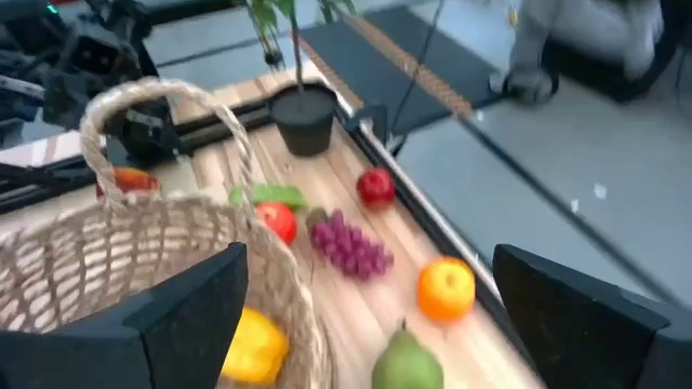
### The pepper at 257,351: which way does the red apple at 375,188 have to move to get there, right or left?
left

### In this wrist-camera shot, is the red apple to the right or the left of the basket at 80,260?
right

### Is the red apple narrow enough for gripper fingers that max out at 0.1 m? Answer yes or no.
yes

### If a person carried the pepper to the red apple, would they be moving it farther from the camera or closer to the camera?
farther

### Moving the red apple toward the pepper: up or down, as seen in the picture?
down

